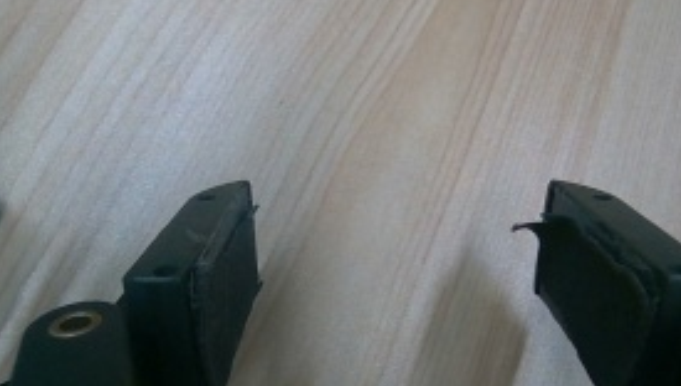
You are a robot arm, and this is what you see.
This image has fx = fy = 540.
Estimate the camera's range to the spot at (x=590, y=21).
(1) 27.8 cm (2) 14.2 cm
2
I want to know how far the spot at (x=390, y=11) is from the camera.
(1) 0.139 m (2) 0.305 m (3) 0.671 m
1
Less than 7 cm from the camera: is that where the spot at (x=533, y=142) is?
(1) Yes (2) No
2
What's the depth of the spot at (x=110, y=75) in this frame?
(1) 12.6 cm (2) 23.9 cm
1
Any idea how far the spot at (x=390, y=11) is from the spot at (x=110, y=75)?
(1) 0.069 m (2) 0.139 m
1
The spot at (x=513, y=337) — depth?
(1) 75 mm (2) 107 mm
2
